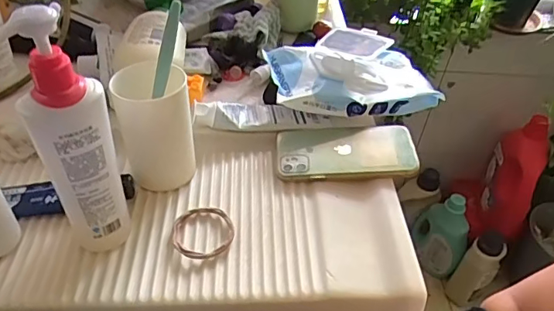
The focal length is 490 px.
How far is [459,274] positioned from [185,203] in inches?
52.16

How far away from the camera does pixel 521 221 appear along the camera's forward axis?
4.834 ft

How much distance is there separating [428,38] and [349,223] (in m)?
0.860

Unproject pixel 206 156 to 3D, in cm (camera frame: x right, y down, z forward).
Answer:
(-8.2, 0.1, 56.4)

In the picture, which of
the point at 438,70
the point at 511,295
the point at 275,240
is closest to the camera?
the point at 511,295

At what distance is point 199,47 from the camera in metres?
0.667

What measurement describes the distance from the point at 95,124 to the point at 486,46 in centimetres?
122.4

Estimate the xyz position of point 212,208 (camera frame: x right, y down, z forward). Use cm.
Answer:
(-6.3, 5.2, 47.8)

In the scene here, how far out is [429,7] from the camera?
1182mm

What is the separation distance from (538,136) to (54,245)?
127.8 cm

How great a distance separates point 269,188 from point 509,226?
1.242 m

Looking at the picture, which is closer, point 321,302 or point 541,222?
point 321,302

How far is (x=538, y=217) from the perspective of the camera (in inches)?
63.47

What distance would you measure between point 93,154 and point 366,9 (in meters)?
0.897

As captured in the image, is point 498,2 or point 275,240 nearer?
point 275,240

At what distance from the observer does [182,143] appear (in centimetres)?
48.6

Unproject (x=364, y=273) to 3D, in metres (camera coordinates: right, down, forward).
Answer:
(0.078, 0.105, 0.431)

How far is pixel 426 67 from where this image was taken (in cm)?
122.3

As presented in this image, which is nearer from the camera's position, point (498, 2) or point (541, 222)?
point (498, 2)

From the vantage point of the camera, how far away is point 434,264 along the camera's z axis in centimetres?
164.0

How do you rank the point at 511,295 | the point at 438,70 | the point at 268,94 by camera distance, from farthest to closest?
the point at 438,70 → the point at 268,94 → the point at 511,295

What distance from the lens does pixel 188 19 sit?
70.1 cm

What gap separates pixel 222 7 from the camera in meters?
0.738
